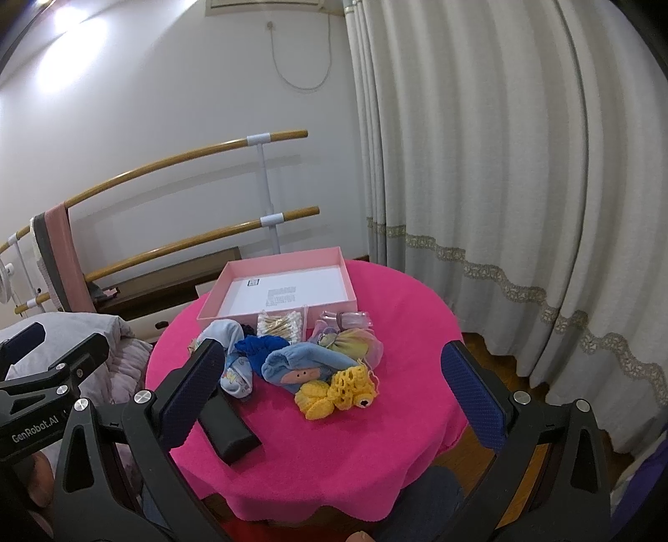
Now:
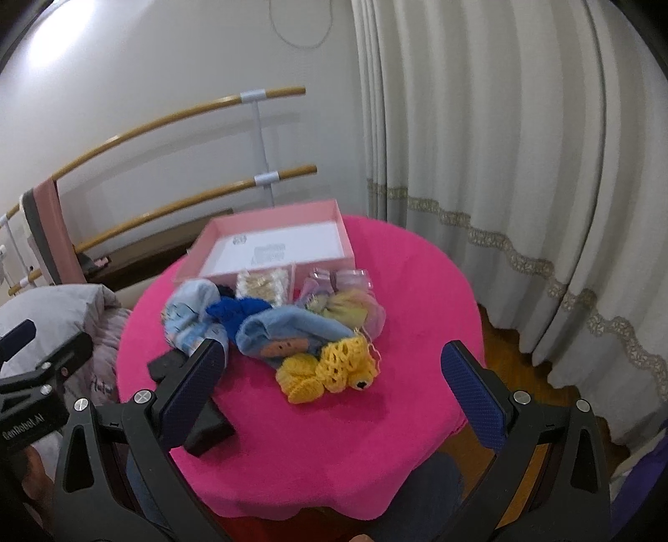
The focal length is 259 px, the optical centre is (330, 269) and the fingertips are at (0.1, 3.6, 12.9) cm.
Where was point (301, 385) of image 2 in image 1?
[316, 404]
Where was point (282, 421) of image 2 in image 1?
[300, 434]
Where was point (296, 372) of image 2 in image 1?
[311, 394]
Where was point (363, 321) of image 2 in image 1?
[364, 353]
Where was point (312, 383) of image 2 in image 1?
[325, 402]
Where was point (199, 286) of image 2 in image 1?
[227, 325]
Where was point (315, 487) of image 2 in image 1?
[326, 487]
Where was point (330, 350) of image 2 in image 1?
[339, 376]
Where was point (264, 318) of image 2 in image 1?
[286, 352]
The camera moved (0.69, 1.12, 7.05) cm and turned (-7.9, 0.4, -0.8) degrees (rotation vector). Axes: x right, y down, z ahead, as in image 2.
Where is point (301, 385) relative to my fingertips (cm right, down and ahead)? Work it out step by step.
Same point in image 1: (316, 404)
Lens distortion: too large to triangulate
Estimated depth ≈ 23.3 cm
Right of the camera ≈ -2.8 cm
Down from the camera ≈ 11.3 cm
Offset = (right, down, depth) - fingertips = (-2.8, 11.3, 23.3) - (0.1, 3.6, 12.9) = (-2.9, 7.7, 10.4) cm
Would closing now pinch that exact spot? no
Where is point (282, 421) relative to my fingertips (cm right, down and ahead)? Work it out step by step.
Same point in image 1: (300, 434)
Lens distortion: too large to triangulate
Estimated depth ≈ 22.5 cm
Right of the camera ≈ -4.9 cm
Down from the camera ≈ 15.4 cm
Offset = (right, down, depth) - fingertips = (-4.9, 15.4, 22.5) - (0.1, 3.6, 12.9) = (-5.0, 11.8, 9.6) cm
Would closing now pinch that exact spot? no
